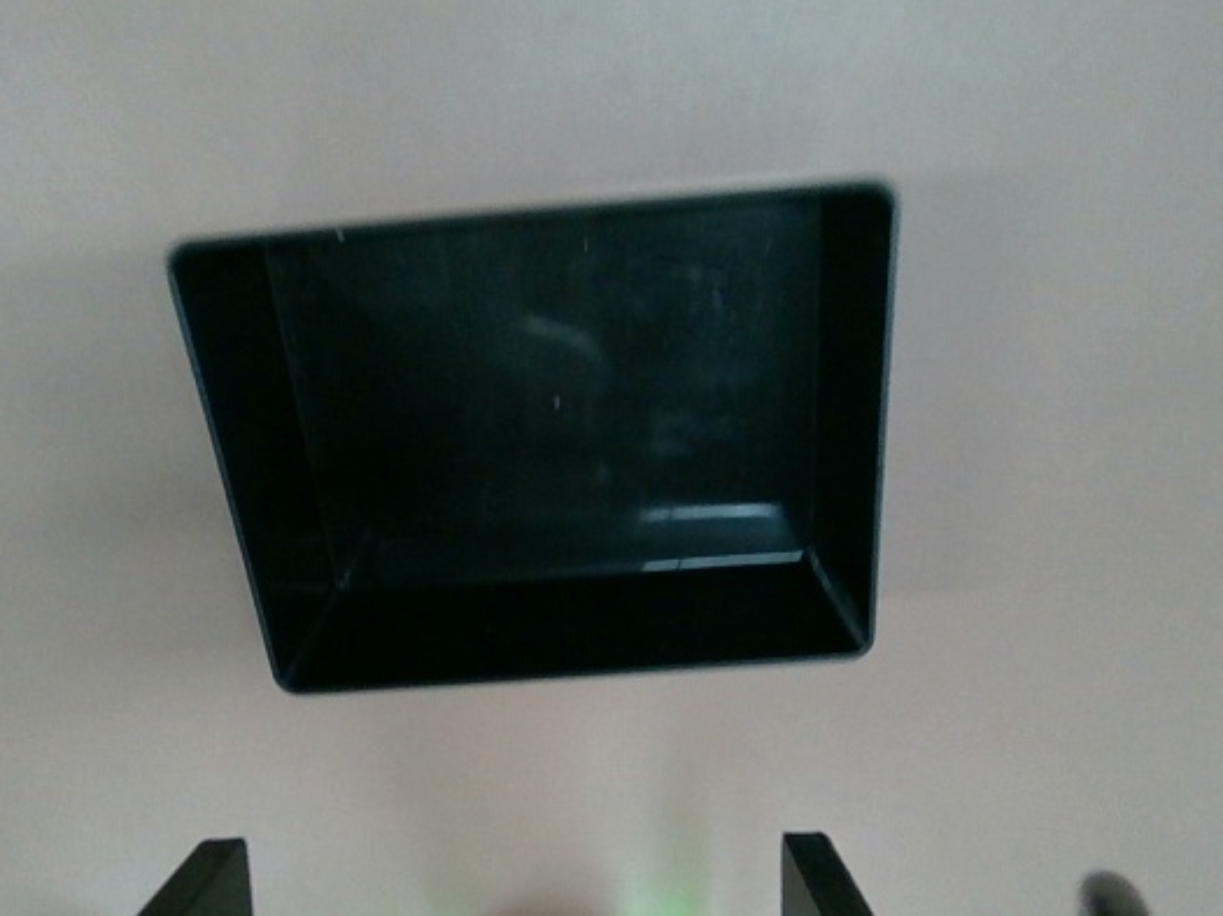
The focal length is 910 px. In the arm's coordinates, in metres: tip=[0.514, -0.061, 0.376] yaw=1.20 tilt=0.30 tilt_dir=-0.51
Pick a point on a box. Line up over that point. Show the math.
Box: at (550, 623)
Going straight down, the gripper lands at: (579, 357)
Offset right in the picture ≈ -0.016 m
Offset up in the picture ≈ -0.145 m
Picture right, in the arm's axes = (cos(yaw), sin(yaw)) = (cos(1.20), sin(1.20)) = (0.362, 0.932)
Picture up, in the arm's axes = (-sin(yaw), cos(yaw)) = (-0.932, 0.362)
Move = offset right * picture right + offset up * picture up = -0.016 * (0.362, 0.932) + (-0.145) * (-0.932, 0.362) = (0.129, -0.067) m
Target = tip + move = (0.514, -0.061) + (0.129, -0.067) = (0.643, -0.128) m
Distance to move = sqrt(0.129^2 + (-0.067)^2) = 0.145 m
Lined up already (within 0.02 m)? 0.145 >= 0.02, so no
